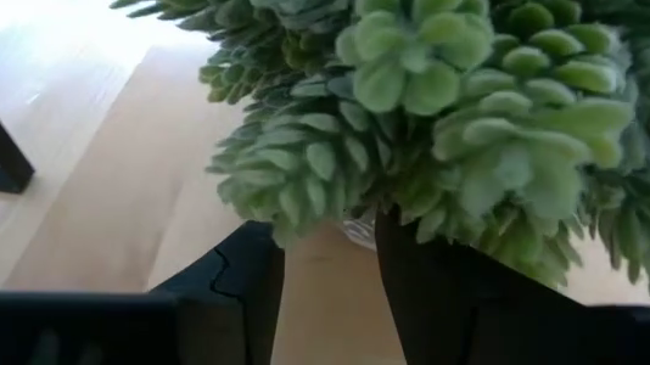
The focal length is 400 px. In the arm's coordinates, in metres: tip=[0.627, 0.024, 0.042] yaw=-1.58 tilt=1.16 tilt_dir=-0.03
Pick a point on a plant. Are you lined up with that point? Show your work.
Plant: at (446, 55)
Going straight down, the gripper lands at: (324, 217)
Gap right in the picture ≈ 0.011 m
Gap up in the picture ≈ -0.016 m (measured in the arm's xy plane; from this camera angle, the point appears above the landing spot)
Picture right, in the arm's axes = (cos(yaw), sin(yaw)) = (cos(-1.58), sin(-1.58)) = (-0.009, -1.000)
Picture up, in the arm's axes = (-sin(yaw), cos(yaw)) = (1.000, -0.009)
Move = gap right * picture right + gap up * picture up = 0.011 * (-0.009, -1.000) + (-0.016) * (1.000, -0.009) = (-0.016, -0.011) m
Target = tip + move = (0.627, 0.024) + (-0.016, -0.011) = (0.611, 0.013) m
Length of the move = sqrt((-0.016)^2 + (-0.011)^2) = 0.019 m
Lined up (within 0.02 m)? 0.019 < 0.02, so yes
